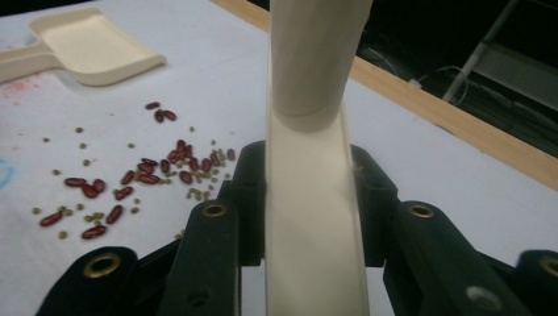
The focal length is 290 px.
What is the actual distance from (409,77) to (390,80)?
4.670ft

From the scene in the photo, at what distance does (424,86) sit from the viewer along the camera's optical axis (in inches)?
63.52

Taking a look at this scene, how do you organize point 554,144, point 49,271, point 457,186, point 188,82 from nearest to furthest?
point 49,271 < point 457,186 < point 188,82 < point 554,144

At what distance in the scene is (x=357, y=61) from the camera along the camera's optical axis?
463 mm

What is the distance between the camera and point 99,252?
0.204 feet

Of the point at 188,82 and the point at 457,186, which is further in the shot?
the point at 188,82

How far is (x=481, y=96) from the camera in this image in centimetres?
166.3

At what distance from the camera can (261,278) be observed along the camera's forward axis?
20.5 cm

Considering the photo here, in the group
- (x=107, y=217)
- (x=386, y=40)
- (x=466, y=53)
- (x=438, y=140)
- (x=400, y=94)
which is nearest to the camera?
(x=107, y=217)

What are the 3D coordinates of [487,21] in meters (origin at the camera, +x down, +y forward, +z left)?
(-0.604, 1.259, -0.928)

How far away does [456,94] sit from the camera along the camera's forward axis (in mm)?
1429

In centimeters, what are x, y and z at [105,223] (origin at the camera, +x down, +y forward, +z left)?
(5.0, 21.8, 13.2)

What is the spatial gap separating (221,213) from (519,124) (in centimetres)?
200.5

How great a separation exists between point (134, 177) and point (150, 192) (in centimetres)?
2.2

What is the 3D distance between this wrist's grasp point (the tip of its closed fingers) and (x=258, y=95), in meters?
0.252

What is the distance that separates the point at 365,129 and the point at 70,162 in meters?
0.296

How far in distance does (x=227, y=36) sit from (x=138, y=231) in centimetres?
32.9

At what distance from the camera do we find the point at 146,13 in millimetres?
459

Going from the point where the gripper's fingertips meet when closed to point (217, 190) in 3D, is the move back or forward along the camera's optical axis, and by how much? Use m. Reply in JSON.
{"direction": "forward", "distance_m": 0.137}

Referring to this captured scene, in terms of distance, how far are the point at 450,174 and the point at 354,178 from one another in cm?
25.8

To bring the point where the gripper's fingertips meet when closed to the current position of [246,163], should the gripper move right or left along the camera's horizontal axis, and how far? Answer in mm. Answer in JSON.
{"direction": "left", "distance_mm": 19}

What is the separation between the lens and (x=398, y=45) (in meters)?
1.745

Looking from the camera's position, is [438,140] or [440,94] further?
[440,94]

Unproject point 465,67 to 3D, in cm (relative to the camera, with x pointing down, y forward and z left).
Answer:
(-43.5, 137.0, -90.1)

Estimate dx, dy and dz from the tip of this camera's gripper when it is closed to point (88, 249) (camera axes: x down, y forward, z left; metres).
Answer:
(0.059, 0.092, 0.145)

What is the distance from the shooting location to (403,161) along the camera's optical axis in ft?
0.984
